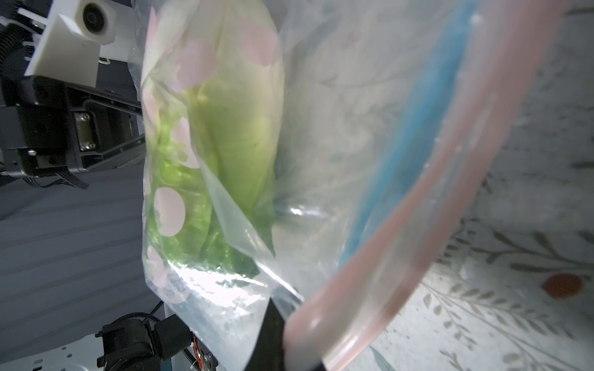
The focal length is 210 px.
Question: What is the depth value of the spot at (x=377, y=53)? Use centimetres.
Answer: 11.1 cm

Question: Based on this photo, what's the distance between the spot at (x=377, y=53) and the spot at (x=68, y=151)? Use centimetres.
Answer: 22.6 cm

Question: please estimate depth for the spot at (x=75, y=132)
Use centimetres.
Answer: 15.6 cm

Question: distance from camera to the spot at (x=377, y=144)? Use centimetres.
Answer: 11.7 cm

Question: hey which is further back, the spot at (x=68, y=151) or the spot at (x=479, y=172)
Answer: the spot at (x=68, y=151)

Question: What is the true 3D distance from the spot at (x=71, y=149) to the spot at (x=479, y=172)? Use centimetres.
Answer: 25.7 cm

